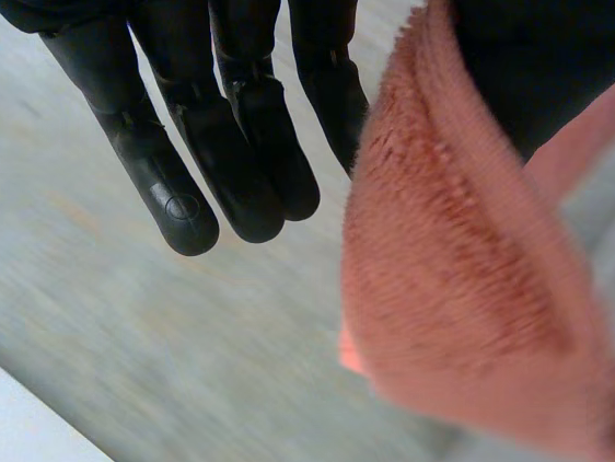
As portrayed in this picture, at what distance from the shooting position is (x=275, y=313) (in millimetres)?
565

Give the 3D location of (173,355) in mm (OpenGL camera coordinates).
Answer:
(-178, -165, -562)

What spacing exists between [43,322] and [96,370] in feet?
0.321

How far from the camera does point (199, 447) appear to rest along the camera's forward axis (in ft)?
1.808

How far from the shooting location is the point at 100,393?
55.9 cm

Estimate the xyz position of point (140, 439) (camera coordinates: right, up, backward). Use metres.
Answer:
(-0.220, -0.275, -0.553)

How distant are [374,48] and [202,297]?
0.410m

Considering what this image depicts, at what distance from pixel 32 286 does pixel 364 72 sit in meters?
0.536

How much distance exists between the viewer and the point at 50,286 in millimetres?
572

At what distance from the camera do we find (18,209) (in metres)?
0.582

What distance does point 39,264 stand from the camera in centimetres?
57.5

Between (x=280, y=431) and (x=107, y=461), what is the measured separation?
221mm

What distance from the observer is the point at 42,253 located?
576 mm

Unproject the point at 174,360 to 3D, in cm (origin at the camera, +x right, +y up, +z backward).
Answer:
(-17.6, -17.2, -56.2)

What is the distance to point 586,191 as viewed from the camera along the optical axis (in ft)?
1.878

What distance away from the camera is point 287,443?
0.550m

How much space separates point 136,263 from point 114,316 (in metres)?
0.077

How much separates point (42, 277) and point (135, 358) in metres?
0.168
